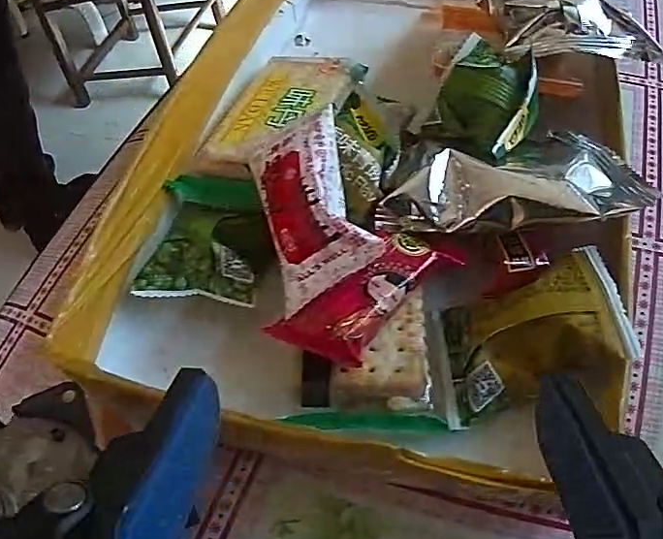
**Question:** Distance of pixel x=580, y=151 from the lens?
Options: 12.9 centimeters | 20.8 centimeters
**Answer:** 20.8 centimeters

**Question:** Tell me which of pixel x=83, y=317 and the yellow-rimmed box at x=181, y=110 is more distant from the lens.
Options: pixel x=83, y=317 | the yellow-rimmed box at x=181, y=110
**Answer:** the yellow-rimmed box at x=181, y=110

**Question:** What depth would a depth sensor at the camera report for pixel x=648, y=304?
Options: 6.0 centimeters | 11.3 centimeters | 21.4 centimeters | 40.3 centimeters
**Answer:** 21.4 centimeters

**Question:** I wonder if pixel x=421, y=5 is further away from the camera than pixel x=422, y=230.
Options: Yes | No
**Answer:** Yes

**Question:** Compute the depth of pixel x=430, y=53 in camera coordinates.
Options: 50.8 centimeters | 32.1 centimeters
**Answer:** 32.1 centimeters

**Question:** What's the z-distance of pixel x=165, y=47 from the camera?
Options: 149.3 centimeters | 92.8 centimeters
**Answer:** 149.3 centimeters

